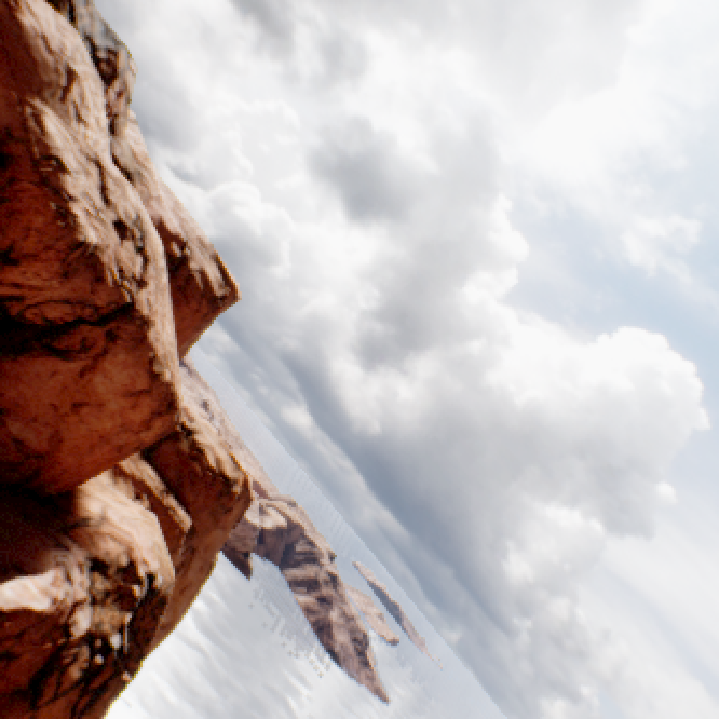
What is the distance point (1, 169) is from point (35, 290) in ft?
15.4

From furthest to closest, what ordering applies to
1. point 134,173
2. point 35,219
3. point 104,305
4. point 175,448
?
point 175,448 > point 134,173 > point 104,305 > point 35,219

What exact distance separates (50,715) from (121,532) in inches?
322

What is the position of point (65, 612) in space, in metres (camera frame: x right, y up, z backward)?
(-12.00, -10.32, -30.91)

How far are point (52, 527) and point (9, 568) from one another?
4.46 metres

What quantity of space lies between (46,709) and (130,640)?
6.50m

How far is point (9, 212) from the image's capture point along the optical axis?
27.3 meters

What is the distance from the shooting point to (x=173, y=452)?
53.6 meters

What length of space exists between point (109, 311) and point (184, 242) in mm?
10557

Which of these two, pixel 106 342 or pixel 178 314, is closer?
pixel 106 342

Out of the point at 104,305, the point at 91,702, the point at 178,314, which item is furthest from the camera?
the point at 178,314

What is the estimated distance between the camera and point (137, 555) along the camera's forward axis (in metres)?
35.9

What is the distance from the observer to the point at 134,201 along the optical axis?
1333 inches

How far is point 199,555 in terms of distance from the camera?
5853 centimetres

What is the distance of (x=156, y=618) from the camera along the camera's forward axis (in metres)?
38.3

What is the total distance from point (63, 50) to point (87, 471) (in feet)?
63.8

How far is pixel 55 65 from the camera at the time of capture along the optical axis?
29623 mm

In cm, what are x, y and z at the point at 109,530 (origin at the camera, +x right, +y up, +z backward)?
(-1206, -816, -3598)

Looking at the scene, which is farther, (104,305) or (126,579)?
(126,579)

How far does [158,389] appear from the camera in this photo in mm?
35887

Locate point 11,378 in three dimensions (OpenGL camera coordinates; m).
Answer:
(-14.63, -0.65, -31.40)

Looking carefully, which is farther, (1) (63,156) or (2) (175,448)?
(2) (175,448)

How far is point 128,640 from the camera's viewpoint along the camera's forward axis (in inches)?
1457
